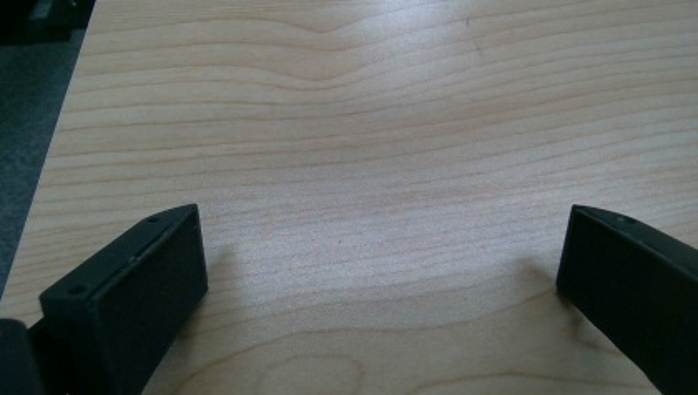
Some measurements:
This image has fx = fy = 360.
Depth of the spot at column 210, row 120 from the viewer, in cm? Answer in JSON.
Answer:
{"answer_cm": 11.9}
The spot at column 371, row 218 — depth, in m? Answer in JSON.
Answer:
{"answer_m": 0.104}
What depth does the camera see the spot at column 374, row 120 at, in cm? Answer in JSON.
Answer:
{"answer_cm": 11.9}
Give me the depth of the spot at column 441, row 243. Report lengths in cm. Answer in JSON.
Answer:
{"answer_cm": 10.0}
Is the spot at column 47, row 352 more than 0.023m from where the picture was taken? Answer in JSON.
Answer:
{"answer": true}
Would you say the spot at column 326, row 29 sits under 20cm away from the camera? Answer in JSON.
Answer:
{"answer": true}
